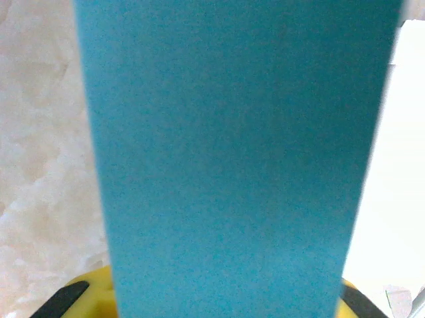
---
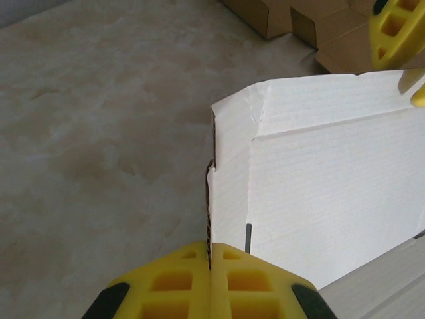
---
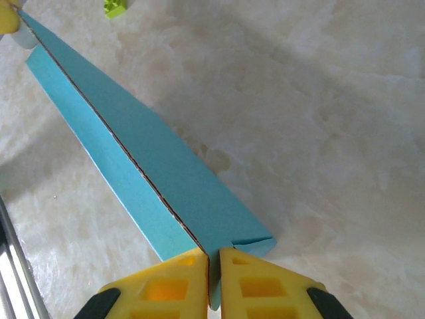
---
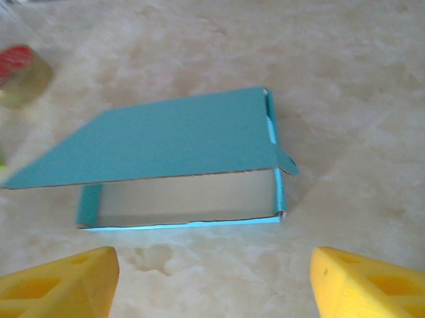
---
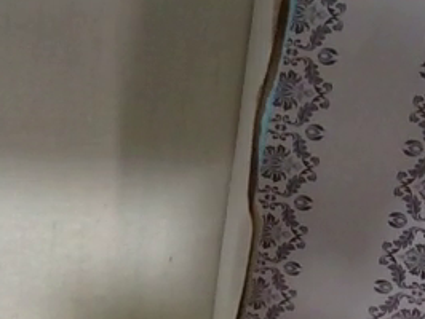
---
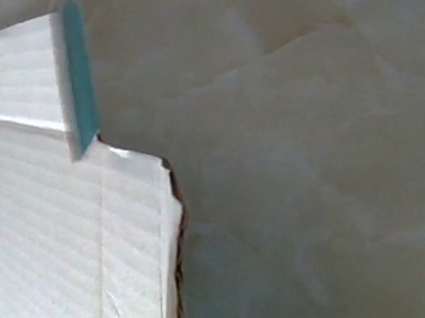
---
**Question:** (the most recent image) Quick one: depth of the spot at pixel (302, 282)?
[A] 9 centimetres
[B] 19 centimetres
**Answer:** [B] 19 centimetres

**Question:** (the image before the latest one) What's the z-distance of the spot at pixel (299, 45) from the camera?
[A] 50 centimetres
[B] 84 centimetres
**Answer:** [A] 50 centimetres

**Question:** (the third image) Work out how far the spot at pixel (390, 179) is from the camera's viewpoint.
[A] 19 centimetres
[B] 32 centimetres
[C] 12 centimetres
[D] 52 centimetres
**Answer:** [A] 19 centimetres

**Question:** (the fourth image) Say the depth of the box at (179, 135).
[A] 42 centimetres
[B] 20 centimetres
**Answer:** [B] 20 centimetres

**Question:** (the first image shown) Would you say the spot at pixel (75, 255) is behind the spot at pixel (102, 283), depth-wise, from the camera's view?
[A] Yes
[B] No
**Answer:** [A] Yes

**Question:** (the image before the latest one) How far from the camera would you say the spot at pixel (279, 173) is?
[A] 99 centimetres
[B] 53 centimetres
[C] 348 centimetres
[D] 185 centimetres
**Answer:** [B] 53 centimetres

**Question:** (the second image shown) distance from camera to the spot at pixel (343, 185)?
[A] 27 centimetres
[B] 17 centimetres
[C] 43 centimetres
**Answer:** [B] 17 centimetres

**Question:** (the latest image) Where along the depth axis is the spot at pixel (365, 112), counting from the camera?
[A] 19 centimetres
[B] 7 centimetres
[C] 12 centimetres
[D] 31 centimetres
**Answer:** [A] 19 centimetres

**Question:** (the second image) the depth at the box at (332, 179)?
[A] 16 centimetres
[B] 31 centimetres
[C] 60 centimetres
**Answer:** [A] 16 centimetres

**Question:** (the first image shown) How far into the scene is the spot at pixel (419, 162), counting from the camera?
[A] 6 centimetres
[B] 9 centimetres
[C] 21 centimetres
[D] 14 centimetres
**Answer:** [C] 21 centimetres

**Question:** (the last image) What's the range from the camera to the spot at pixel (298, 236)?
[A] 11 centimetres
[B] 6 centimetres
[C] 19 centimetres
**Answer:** [C] 19 centimetres

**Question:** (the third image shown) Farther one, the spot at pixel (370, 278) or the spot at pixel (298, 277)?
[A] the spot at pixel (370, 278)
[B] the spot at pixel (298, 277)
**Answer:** [A] the spot at pixel (370, 278)

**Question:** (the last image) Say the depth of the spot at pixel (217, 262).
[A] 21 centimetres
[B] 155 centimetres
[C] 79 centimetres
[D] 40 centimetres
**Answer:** [A] 21 centimetres

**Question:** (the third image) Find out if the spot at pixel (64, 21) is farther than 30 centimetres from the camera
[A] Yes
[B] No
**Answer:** [A] Yes

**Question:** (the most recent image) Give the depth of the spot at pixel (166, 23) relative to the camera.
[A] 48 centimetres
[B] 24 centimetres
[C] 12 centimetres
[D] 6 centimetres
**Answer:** [B] 24 centimetres

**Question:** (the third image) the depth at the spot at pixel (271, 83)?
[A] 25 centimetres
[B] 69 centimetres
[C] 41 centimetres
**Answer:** [A] 25 centimetres

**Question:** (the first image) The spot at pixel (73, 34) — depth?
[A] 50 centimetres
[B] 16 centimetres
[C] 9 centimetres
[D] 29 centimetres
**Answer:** [B] 16 centimetres

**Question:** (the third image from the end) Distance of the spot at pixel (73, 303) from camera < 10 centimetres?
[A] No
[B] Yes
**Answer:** [B] Yes

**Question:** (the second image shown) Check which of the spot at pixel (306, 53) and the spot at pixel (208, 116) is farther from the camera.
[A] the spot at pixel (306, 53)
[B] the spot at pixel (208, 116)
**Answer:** [A] the spot at pixel (306, 53)

